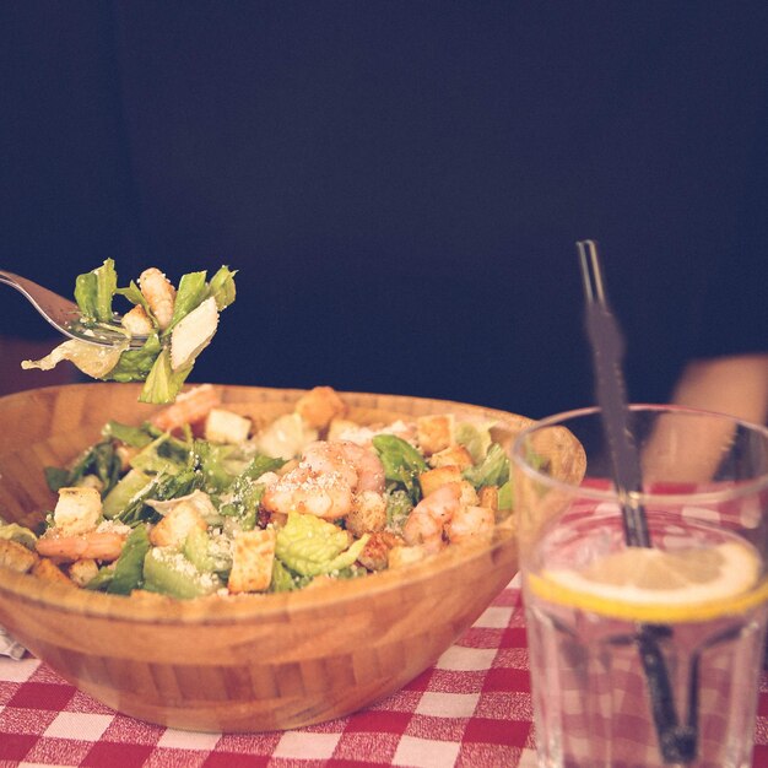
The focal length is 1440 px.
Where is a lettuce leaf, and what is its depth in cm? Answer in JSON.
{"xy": [315, 545], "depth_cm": 61.1}
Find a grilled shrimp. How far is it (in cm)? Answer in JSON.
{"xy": [326, 481], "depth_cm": 63.8}
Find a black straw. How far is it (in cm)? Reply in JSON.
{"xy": [628, 495], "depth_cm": 47.2}
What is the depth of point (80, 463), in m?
0.745
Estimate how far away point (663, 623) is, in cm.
48.3
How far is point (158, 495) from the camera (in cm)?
69.5
